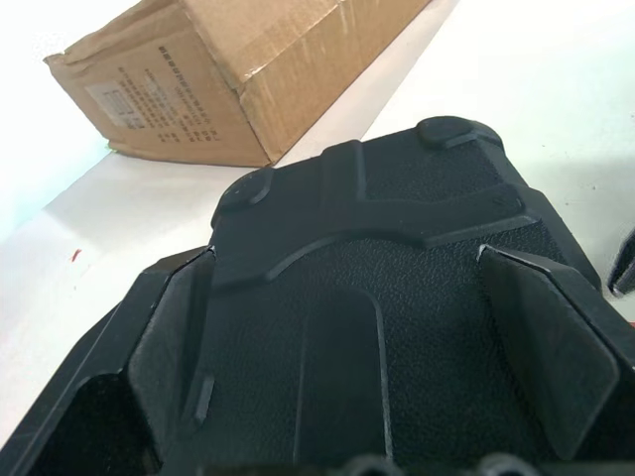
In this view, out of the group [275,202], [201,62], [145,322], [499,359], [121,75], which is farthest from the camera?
[121,75]

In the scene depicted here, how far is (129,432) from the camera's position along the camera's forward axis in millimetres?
63

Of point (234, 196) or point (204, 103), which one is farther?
point (204, 103)

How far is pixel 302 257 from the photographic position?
0.124 m

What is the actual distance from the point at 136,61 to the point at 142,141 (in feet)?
0.368

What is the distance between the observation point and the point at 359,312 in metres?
0.101

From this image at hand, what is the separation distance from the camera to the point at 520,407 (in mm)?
78

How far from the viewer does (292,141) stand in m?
0.329

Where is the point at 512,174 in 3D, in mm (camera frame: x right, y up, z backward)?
(65, 22, -131)

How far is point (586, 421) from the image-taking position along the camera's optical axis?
6.4 cm

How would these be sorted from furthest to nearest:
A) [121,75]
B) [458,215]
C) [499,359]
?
1. [121,75]
2. [458,215]
3. [499,359]

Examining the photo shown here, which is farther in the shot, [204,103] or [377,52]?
[377,52]

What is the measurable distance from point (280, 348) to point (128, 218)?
26.9cm

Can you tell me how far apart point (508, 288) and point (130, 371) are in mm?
75

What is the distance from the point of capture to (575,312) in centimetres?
6.7

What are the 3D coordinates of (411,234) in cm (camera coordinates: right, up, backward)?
(2.7, 0.2, -11.3)

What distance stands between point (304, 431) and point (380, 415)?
0.016 m

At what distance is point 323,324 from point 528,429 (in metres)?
0.049

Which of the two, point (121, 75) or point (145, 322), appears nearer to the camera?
point (145, 322)

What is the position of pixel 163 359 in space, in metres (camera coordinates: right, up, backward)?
(-0.026, -0.021, -0.068)

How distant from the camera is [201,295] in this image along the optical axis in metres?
0.090

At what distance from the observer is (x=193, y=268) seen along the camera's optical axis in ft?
0.281
